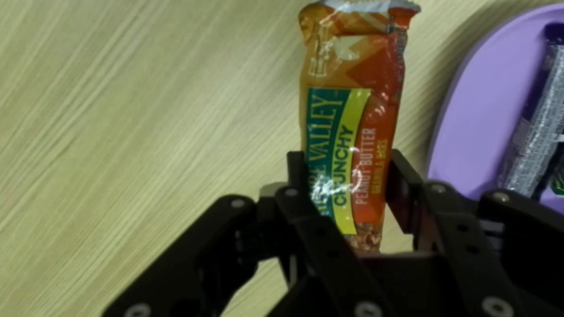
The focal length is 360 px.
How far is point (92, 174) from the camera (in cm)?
31.4
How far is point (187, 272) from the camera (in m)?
0.09
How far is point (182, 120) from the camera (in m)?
0.29
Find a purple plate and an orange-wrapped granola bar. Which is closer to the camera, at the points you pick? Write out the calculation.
Purple plate: at (488, 104), depth ≈ 28.6 cm
Orange-wrapped granola bar: at (351, 122), depth ≈ 14.3 cm
Comparison: 14.3 < 28.6
Closer: orange-wrapped granola bar
